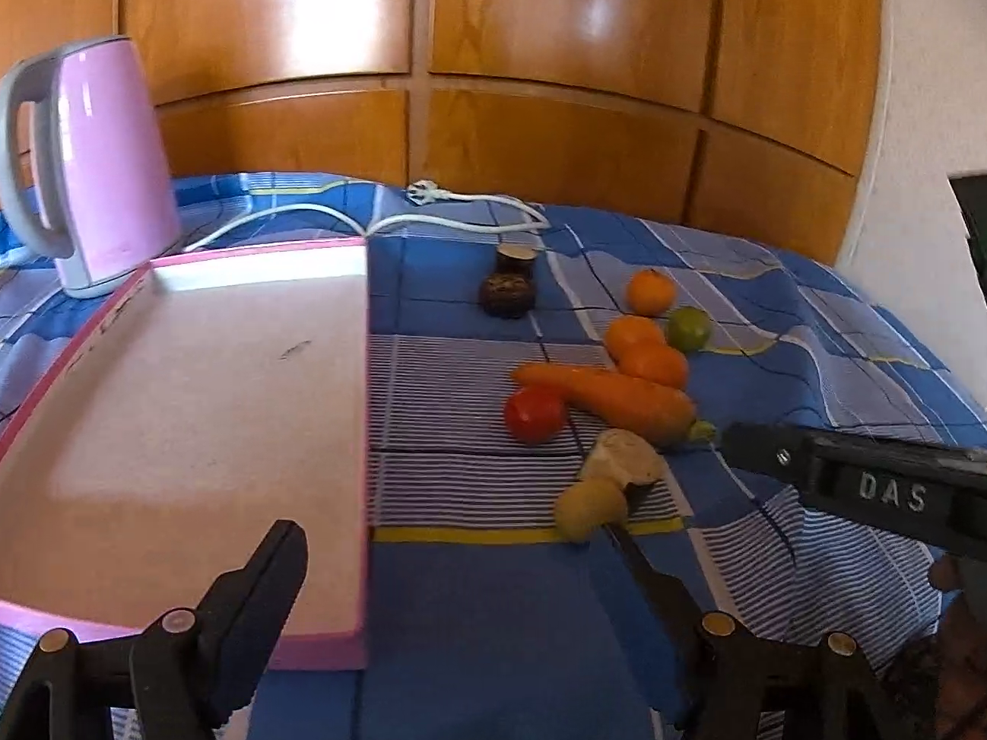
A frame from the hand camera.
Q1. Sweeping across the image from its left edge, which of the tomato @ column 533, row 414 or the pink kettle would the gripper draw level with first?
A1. the pink kettle

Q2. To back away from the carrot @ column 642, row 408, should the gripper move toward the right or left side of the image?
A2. left

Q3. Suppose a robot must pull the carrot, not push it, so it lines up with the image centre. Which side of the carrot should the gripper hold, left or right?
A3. left

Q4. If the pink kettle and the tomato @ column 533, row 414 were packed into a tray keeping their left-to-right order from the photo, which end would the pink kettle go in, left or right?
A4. left

